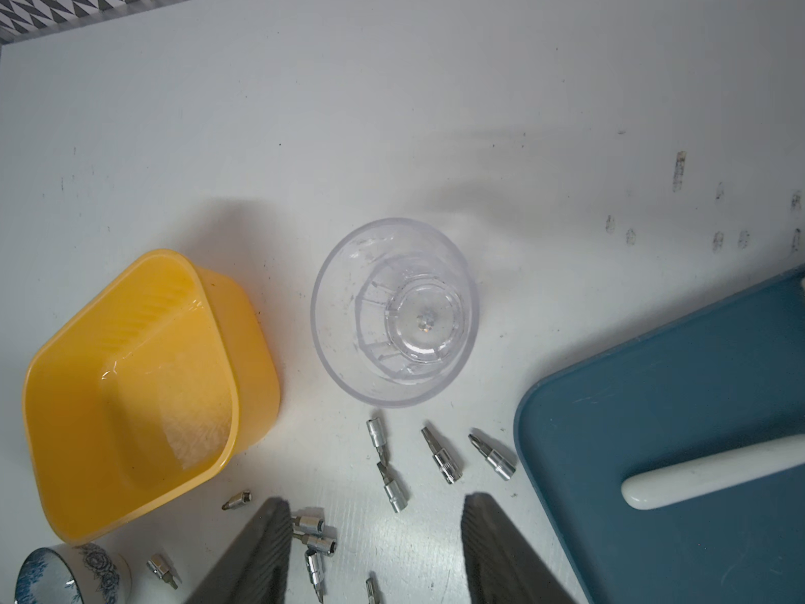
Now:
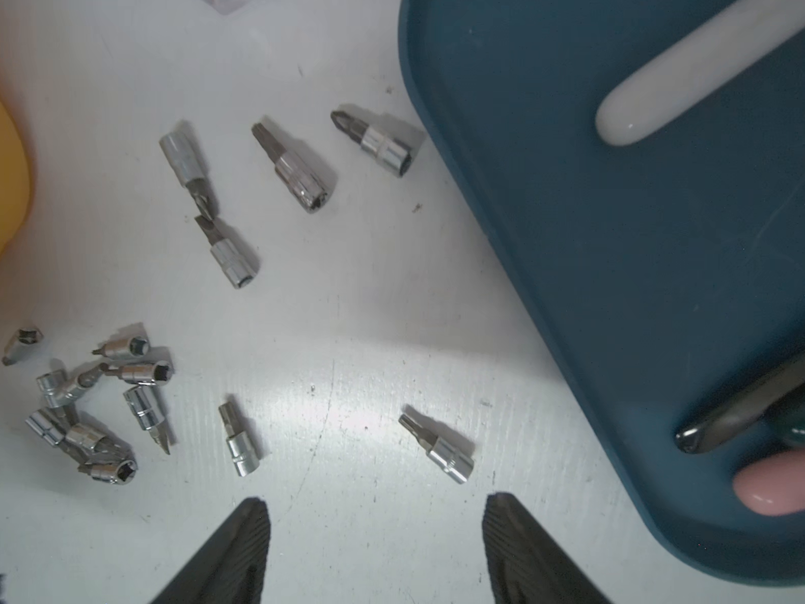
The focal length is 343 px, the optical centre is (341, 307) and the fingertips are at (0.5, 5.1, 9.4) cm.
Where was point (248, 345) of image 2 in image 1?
[393, 544]
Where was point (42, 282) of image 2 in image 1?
[263, 466]
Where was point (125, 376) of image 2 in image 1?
[309, 543]
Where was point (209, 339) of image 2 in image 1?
[366, 532]
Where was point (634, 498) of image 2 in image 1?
out of view
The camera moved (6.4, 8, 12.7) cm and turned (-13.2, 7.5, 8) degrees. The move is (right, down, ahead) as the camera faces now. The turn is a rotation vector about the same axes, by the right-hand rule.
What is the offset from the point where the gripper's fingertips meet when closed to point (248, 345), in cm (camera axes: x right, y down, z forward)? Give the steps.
Same point in image 1: (393, 544)
Lens distortion: small
With the camera's turn undone = (393, 544) rotated by (13.2, -7.5, -8) degrees = (368, 434)
Shift in x = 368 - 248 = 120 px
Pixels from centre = 368 - 341 = 27 px
Depth = (focal length × move right - pixels from centre × move ahead) / shift = (343 × 6.4 - 27 × 12.7) / 120 = (2195.2 - 342.9) / 120 = 1852.3 / 120 = 15.4 cm
Right of the camera = (x - centre x) × depth / focal length = (248 - 341) × 15.4 / 343 = -4.2 cm
Down from the camera = (y - centre y) × depth / focal length = (345 - 307) × 15.4 / 343 = 1.7 cm
From the fingertips = (right, down, depth) - fingertips = (-4.2, 1.7, 15.4) - (0.5, 5.1, 9.4) = (-4.7, -3.4, 6.0) cm
Would closing now pinch that exact spot? no
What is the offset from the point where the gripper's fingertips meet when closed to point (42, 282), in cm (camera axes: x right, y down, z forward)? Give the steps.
Same point in image 1: (263, 466)
Lens distortion: small
With the camera's turn undone = (263, 466) rotated by (13.2, -7.5, -8) degrees = (239, 393)
Shift in x = 239 - 42 = 197 px
Pixels from centre = 239 - 341 = -102 px
Depth = (focal length × move right - pixels from centre × move ahead) / shift = (343 × 6.4 - (-102) × 12.7) / 197 = (2195.2 - (-1295.4)) / 197 = 3490.6 / 197 = 17.7 cm
Right of the camera ≈ -15.6 cm
Down from the camera ≈ -1.2 cm
From the fingertips = (right, down, depth) - fingertips = (-15.6, -1.2, 17.7) - (0.5, 5.1, 9.4) = (-16.1, -6.3, 8.3) cm
Would closing now pinch that exact spot? no
